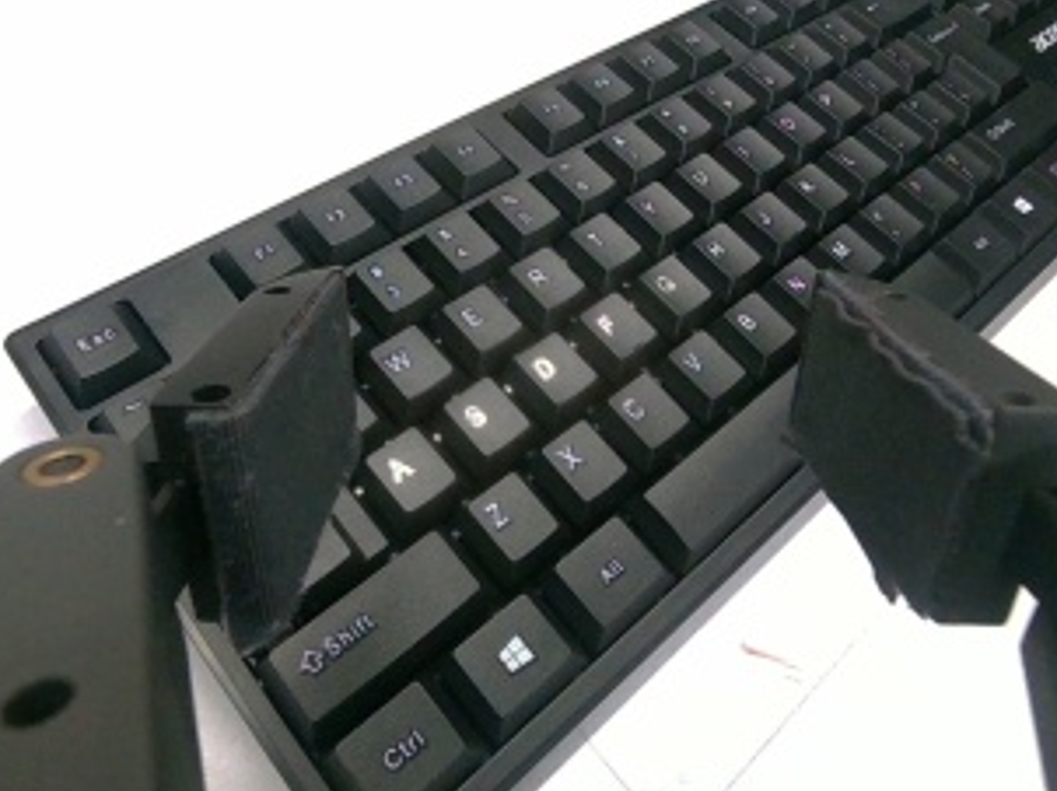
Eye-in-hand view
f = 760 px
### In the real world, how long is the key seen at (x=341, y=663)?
about 37 millimetres

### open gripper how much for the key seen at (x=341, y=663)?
about 17 millimetres

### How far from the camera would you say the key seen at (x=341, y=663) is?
about 127 millimetres

